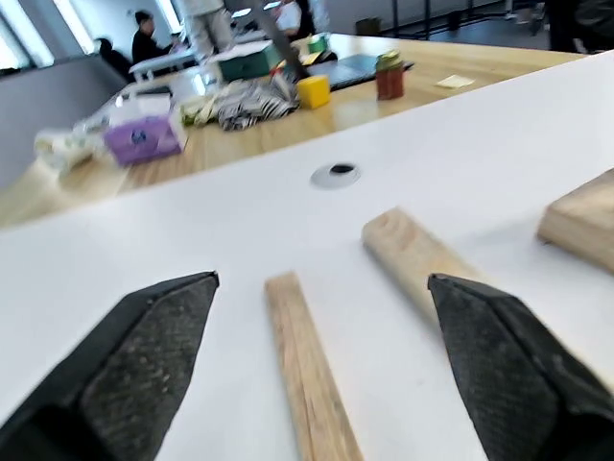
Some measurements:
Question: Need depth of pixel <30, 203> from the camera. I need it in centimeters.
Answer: 43.2 centimeters

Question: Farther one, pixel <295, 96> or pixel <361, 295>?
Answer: pixel <295, 96>

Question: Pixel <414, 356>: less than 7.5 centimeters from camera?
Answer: no

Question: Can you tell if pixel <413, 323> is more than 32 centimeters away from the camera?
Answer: no

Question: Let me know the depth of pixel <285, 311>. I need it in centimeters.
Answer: 17.4 centimeters

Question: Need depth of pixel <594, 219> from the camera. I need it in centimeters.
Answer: 16.4 centimeters

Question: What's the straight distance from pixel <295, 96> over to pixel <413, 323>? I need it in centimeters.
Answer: 52.8 centimeters

